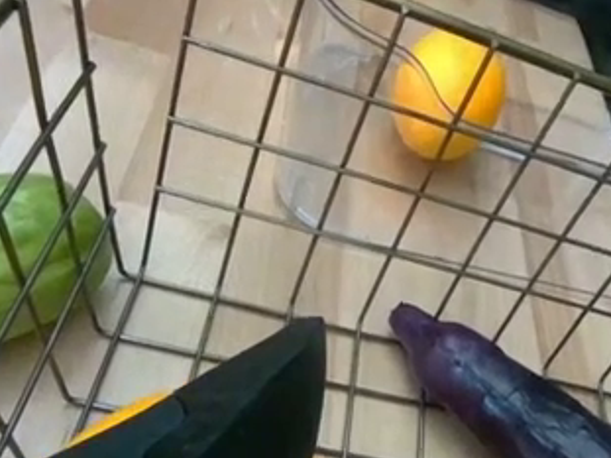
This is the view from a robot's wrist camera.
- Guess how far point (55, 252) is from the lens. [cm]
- 19.7 centimeters.
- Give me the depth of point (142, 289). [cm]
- 24.0 centimeters.
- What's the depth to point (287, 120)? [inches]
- 12.7 inches.
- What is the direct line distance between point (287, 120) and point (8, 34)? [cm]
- 12.7 centimeters.
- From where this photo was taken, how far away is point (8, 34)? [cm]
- 30.7 centimeters.
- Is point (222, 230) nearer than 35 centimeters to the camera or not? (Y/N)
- Y.
